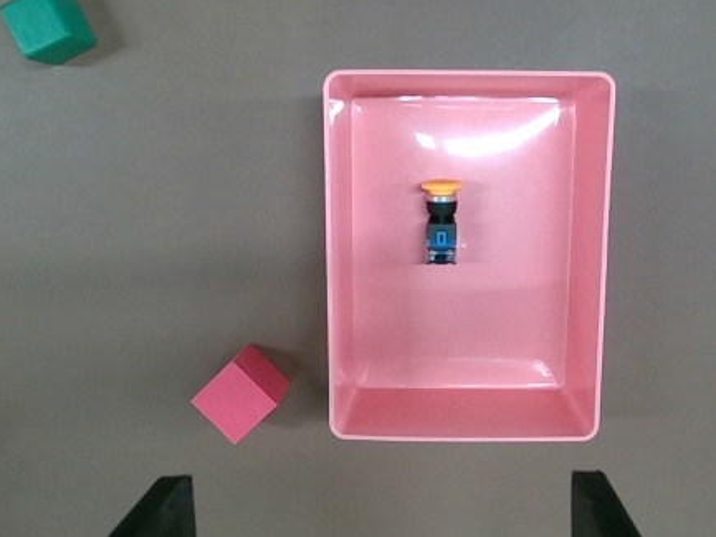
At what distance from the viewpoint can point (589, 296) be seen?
0.559m

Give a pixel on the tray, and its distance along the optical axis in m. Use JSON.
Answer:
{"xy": [336, 266], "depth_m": 0.577}

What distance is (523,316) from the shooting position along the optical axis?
63.5 centimetres

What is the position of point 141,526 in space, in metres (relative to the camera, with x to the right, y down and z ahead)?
(-0.042, 0.050, 0.130)

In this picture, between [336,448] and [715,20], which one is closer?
[715,20]

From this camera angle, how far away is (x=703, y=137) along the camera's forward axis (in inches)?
22.98

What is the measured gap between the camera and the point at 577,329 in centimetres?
59.5

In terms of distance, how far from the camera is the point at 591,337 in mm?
555

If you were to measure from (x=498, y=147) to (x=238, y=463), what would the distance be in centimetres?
42.8

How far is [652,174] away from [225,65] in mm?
428

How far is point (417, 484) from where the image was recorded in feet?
2.246

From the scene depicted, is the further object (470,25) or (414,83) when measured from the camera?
(470,25)

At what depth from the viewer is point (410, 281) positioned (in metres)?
0.643

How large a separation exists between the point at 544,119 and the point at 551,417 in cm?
28.4

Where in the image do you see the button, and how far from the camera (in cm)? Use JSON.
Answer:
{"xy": [440, 223], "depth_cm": 59.0}

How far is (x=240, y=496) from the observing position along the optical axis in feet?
2.331

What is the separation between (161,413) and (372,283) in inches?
10.52

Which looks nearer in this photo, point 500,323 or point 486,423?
point 486,423

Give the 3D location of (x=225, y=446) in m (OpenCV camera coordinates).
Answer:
(-0.138, 0.189, 0.702)
